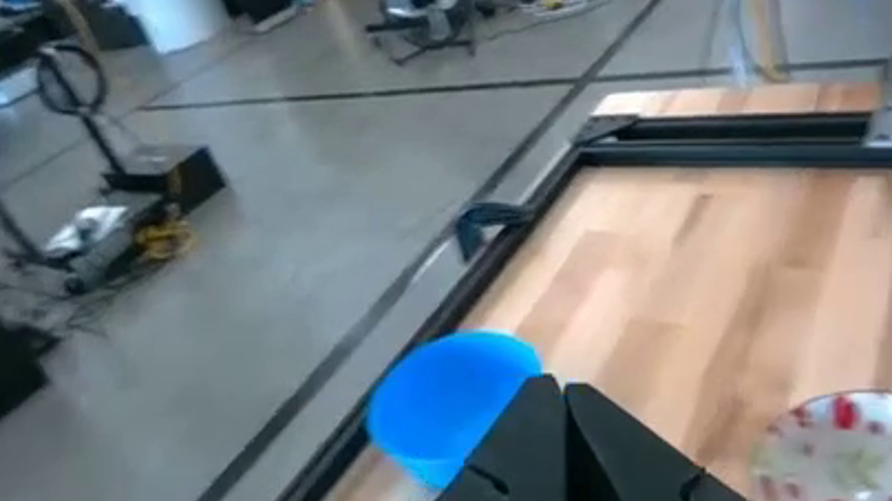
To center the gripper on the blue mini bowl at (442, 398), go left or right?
Left, that's it.
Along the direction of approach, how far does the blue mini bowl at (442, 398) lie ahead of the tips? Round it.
37 centimeters from the fingertips.
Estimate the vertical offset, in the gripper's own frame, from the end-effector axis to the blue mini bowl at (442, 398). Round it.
It's 20 centimeters down in the gripper's frame.
